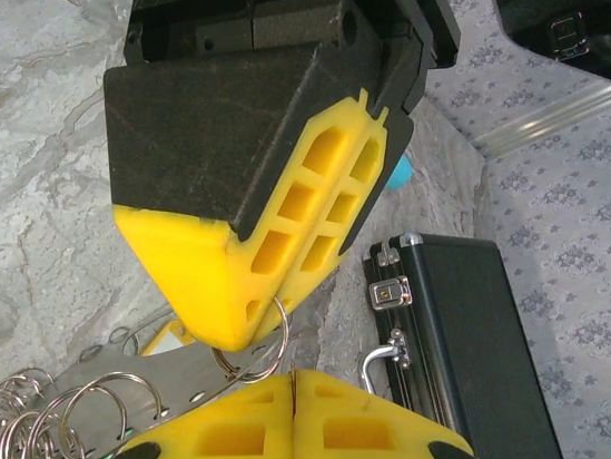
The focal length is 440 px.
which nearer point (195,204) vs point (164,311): Point (195,204).
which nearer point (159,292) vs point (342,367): Point (159,292).
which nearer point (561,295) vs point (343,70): Point (343,70).
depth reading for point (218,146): 0.079 m.
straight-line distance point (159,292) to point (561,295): 0.604 m.
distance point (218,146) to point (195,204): 0.012 m.
